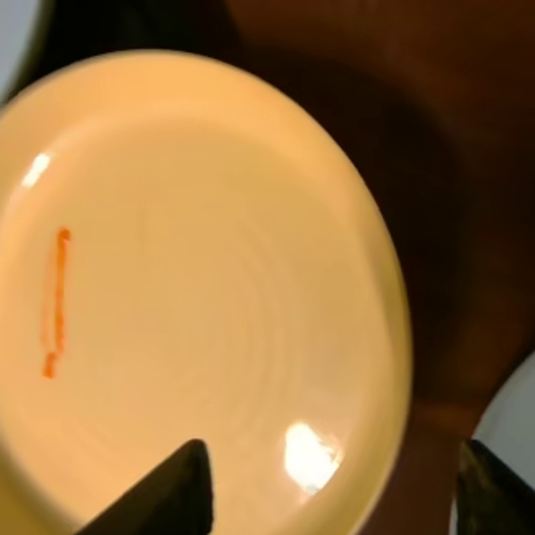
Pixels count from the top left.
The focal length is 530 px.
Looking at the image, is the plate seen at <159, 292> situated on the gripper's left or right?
Left.
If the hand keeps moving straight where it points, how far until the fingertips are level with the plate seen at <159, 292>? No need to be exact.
10 centimetres.
